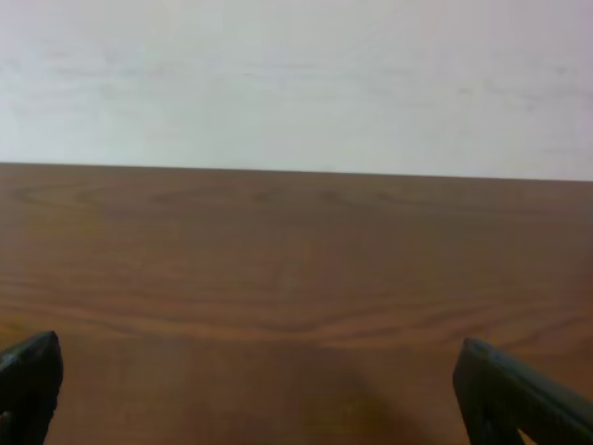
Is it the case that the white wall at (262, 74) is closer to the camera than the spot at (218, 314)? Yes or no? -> No.
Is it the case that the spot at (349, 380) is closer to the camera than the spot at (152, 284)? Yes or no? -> Yes.
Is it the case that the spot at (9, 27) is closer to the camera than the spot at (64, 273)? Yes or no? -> No.
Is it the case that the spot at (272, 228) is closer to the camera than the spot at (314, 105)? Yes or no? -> Yes.
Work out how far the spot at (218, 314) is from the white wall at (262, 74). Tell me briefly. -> Just about 345 millimetres.
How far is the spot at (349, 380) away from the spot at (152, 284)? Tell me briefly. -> approx 196 millimetres
